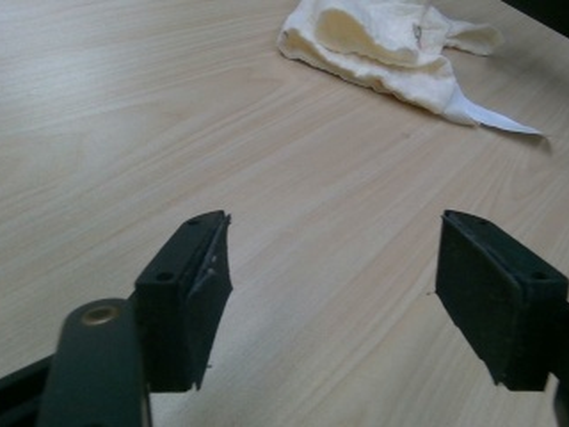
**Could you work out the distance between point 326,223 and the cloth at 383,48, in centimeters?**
Just about 15.7 centimeters.

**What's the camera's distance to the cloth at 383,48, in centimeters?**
The cloth at 383,48 sits about 28.1 centimeters away.

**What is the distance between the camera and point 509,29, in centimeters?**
Depth: 44.7 centimeters.

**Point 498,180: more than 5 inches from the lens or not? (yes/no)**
yes

